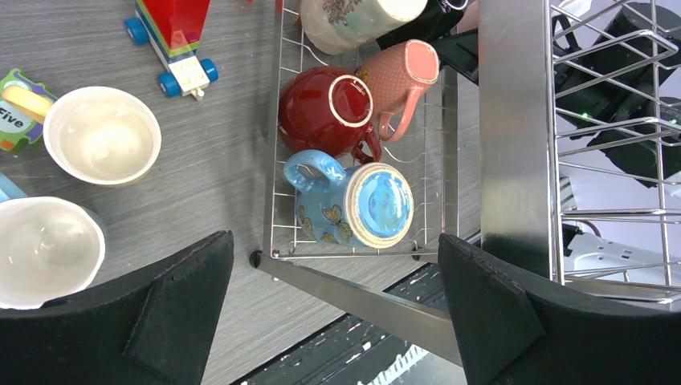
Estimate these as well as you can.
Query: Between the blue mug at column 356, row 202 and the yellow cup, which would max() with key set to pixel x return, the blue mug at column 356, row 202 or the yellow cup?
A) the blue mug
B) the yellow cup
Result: A) the blue mug
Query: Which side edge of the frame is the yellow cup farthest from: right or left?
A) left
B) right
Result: B) right
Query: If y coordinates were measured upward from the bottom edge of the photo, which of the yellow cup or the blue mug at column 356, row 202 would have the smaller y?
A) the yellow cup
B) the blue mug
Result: B) the blue mug
